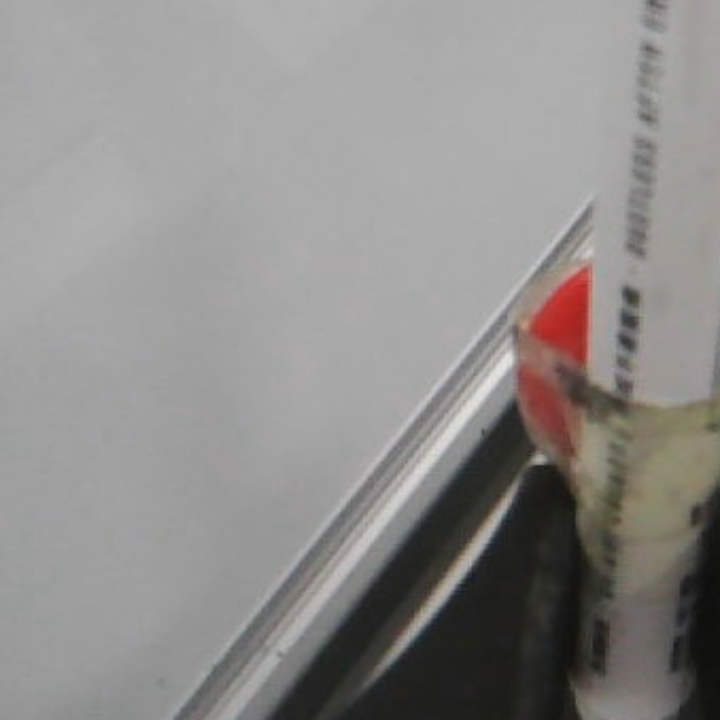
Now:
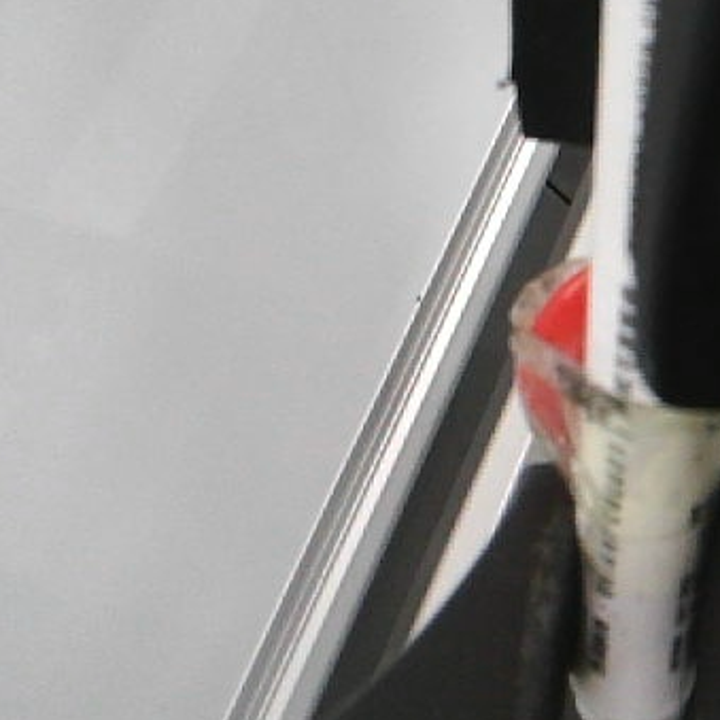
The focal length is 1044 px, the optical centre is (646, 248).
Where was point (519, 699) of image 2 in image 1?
on the gripper
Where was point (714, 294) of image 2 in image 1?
moved
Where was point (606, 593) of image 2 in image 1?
moved
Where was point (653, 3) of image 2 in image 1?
moved
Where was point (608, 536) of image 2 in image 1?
moved
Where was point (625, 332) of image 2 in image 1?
moved
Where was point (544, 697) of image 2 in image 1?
on the gripper
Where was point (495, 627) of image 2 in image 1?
on the gripper
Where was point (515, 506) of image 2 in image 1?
on the gripper
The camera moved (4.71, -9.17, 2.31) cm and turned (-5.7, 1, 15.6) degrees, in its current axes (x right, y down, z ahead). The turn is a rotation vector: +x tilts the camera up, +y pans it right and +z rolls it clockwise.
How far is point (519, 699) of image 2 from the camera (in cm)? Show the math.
Same point in image 1: it moves with the camera, so can't triangulate
Depth ≈ 7.1 cm
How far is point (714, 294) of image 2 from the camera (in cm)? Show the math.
Same point in image 1: it moved, so can't triangulate
Depth ≈ 6.8 cm
